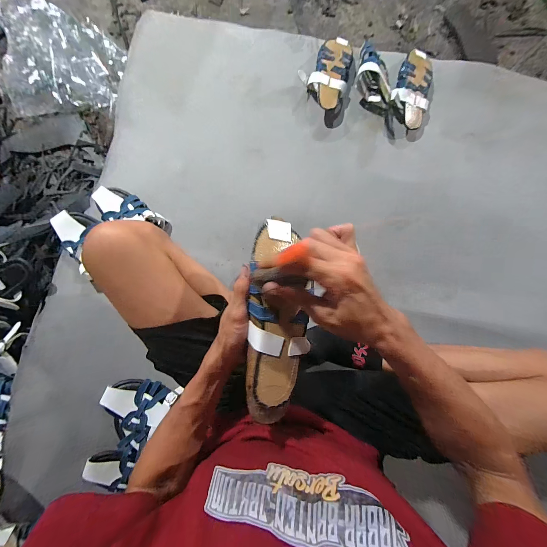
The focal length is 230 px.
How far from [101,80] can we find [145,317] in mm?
726

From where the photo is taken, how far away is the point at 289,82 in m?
0.69

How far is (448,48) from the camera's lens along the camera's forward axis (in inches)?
26.93

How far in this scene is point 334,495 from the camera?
0.25 m

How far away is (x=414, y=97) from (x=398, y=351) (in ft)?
2.34

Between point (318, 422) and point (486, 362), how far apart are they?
13.08 inches

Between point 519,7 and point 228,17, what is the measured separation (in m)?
0.84

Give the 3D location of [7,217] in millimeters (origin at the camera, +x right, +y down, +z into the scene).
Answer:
(-727, -154, 641)

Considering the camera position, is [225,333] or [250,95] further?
[250,95]

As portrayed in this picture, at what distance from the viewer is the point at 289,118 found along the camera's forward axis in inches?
27.44

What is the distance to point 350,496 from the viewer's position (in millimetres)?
246

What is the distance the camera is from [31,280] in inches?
21.50

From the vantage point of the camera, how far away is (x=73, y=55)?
654 millimetres

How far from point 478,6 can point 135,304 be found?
1.18 meters

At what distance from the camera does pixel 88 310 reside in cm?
60.6

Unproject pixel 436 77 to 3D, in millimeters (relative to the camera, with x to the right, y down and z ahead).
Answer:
(472, -568, 677)

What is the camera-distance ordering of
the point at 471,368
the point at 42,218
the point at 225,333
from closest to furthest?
the point at 225,333 → the point at 471,368 → the point at 42,218

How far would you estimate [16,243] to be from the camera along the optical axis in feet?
1.97

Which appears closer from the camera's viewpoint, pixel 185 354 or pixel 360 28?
pixel 185 354

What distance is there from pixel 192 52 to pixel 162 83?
0.13 metres

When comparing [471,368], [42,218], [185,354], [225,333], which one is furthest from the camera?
[42,218]

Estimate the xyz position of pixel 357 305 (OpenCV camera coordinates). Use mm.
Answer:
(80, 30, 222)
